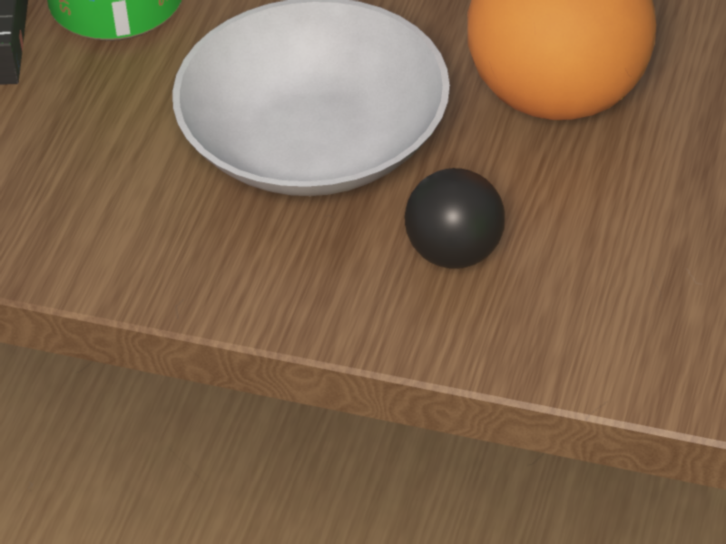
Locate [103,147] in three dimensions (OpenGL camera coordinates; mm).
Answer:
(-118, 57, -1060)

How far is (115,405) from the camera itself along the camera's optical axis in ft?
5.941

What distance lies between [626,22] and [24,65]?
288 millimetres

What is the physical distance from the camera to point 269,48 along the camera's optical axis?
107.5cm

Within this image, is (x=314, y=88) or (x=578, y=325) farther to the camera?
(x=314, y=88)

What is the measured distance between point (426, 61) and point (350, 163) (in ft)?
0.192

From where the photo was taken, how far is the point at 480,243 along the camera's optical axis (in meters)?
0.975

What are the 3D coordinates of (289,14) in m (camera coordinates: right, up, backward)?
(-0.034, 0.118, -1.074)

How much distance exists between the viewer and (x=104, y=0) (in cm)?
108.5

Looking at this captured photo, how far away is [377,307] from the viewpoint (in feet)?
3.236

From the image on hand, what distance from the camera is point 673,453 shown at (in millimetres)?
942

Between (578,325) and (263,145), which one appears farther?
(263,145)

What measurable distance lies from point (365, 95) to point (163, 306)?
0.491ft

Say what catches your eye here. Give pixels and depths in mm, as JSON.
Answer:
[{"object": "bowl", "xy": [310, 95], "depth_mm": 1072}]

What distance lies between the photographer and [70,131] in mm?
1067

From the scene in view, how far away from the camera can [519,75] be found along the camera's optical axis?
1.016 metres

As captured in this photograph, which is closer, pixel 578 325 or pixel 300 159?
pixel 578 325

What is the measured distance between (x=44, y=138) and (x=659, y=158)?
27.9cm
